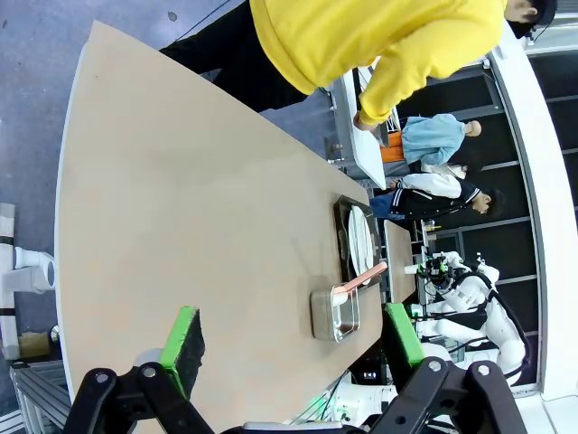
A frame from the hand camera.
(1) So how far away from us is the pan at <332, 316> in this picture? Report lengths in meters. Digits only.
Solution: 0.650
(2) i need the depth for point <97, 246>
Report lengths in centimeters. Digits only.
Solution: 29.4
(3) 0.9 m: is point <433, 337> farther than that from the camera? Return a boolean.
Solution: True
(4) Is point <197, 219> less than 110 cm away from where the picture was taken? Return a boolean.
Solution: True
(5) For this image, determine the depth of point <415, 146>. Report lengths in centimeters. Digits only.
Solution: 319.5
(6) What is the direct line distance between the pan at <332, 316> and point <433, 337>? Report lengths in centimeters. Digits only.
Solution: 180.2
